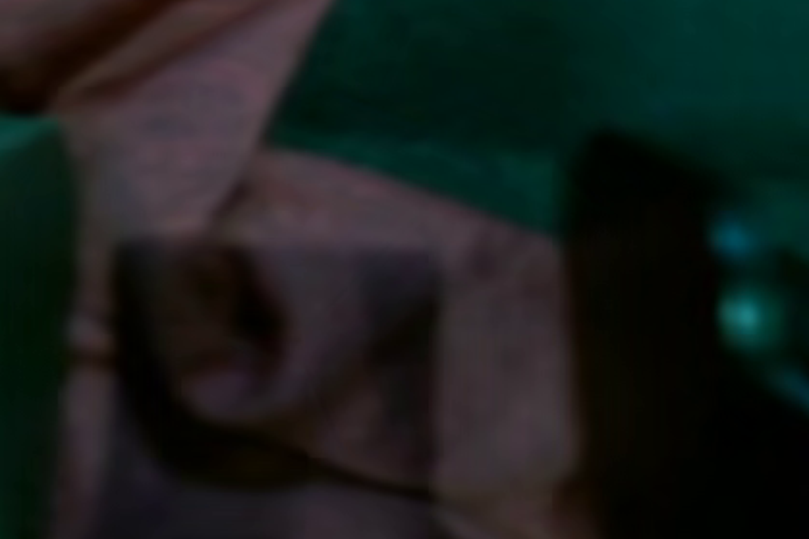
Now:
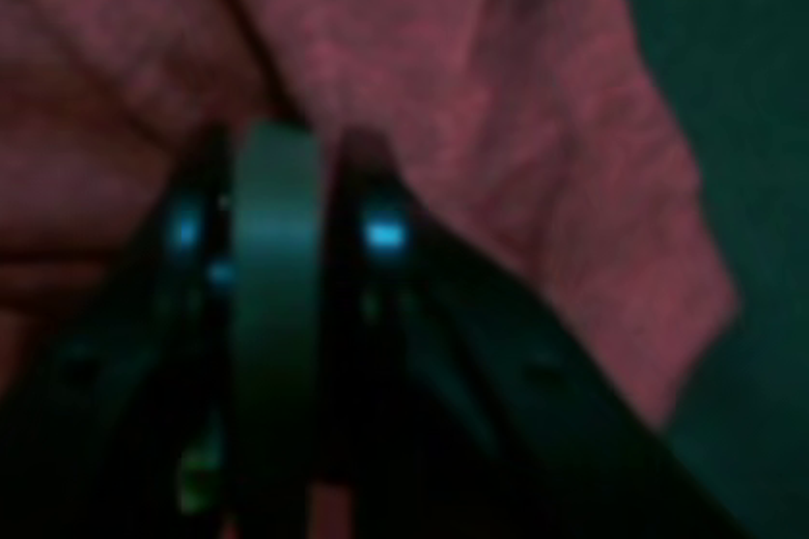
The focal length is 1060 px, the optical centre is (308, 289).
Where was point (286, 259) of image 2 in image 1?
moved
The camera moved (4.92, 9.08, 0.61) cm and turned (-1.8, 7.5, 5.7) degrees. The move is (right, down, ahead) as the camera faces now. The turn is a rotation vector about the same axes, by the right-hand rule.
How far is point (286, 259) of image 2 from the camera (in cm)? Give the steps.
Same point in image 1: it moved, so can't triangulate
Depth ~ 9.3 cm
